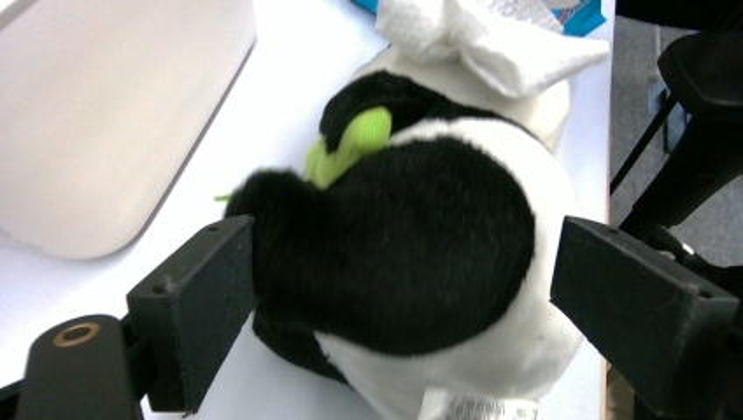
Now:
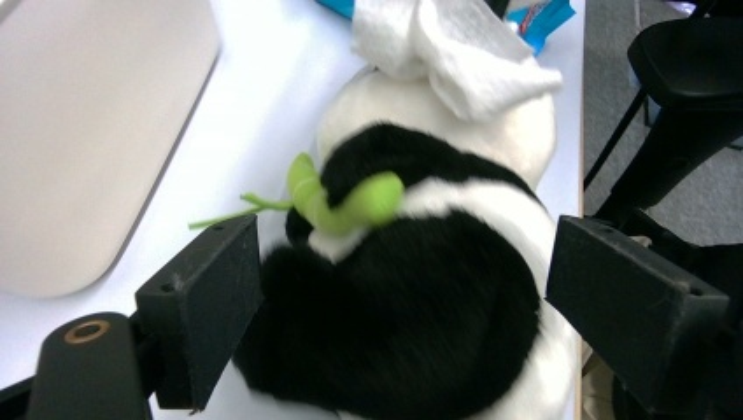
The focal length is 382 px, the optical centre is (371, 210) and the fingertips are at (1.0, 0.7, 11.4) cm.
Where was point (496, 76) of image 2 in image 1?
[549, 48]
